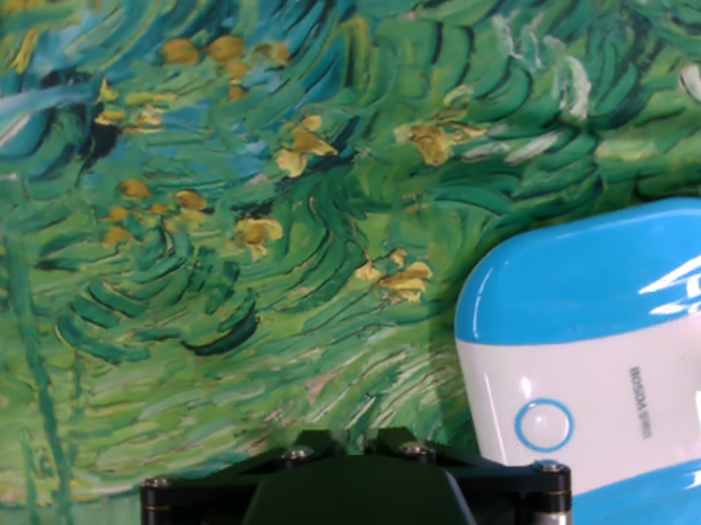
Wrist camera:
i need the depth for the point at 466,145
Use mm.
313 mm
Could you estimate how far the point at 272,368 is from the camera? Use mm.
325 mm
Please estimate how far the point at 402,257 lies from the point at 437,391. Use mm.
72 mm
